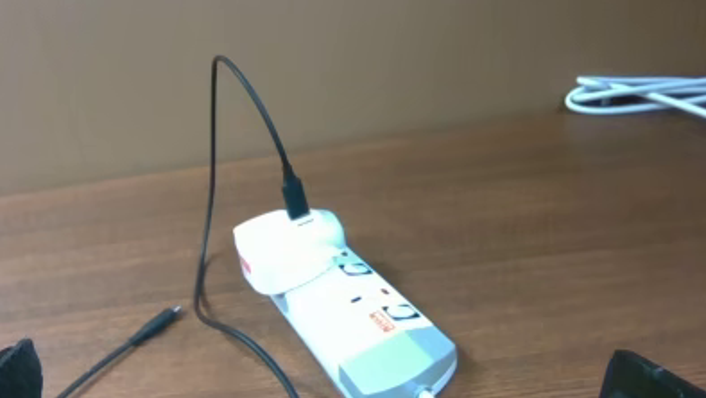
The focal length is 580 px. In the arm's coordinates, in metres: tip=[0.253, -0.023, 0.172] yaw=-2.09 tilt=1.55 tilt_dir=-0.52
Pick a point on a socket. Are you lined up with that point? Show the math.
Socket: at (353, 318)
Spot straight below the gripper: below the picture
Error right in the picture ≈ -0.002 m
Error up in the picture ≈ 0.199 m
Picture right, in the arm's axes = (cos(yaw), sin(yaw)) = (cos(-2.09), sin(-2.09)) = (-0.496, -0.868)
Picture up, in the arm's axes = (-sin(yaw), cos(yaw)) = (0.868, -0.496)
Move = error right × picture right + error up × picture up = -0.002 × (-0.496, -0.868) + 0.199 × (0.868, -0.496) = (0.174, -0.097) m
Target = tip + move = (0.253, -0.023) + (0.174, -0.097) = (0.427, -0.120) m
Length of the move = √(0.174² + (-0.097)²) = 0.199 m
Lined up (within 0.02 m)? 0.199 ≥ 0.02, so no
